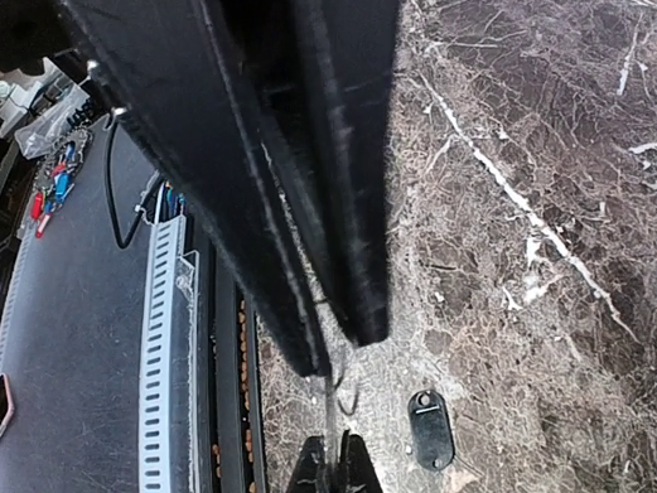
Q: what depth is point (134, 227) at
Give it in m. Round it. Answer in JSON.
A: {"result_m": 0.45}
Q: What's the camera depth reading for point (332, 213) (m)? Round it. Answer in JSON.
A: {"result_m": 0.06}
Q: How far back from the lens is point (587, 131) (m)? Round it. Answer in JSON.
A: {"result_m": 0.26}
Q: Can you tell me whether point (593, 307) or point (13, 266) is closer to the camera? Answer in JSON.
A: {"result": "point (593, 307)"}
Q: Can you tell me which is farther away, point (484, 14) or point (188, 449)? Answer in JSON.
A: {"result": "point (484, 14)"}
Q: Measure how far point (484, 14) and point (332, 213) are from each other. Give it in m. Round it. Answer in JSON.
A: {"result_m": 0.40}
